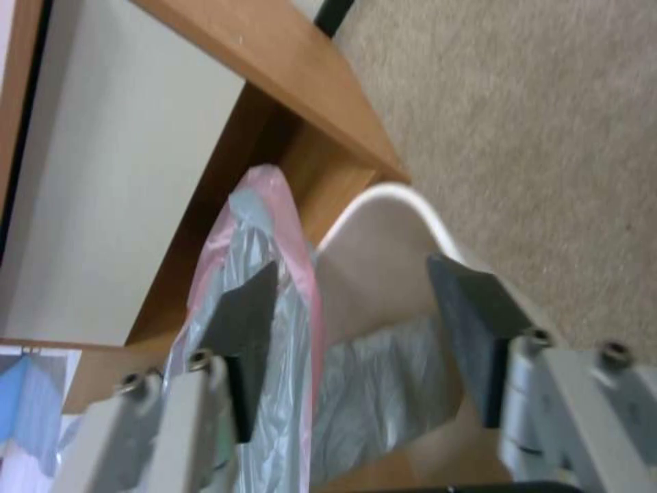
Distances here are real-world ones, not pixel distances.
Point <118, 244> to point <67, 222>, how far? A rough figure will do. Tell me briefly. Just about 5 cm.
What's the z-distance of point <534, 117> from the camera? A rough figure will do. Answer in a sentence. The depth is 41 cm.
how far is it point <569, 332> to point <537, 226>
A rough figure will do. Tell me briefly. roughly 9 cm
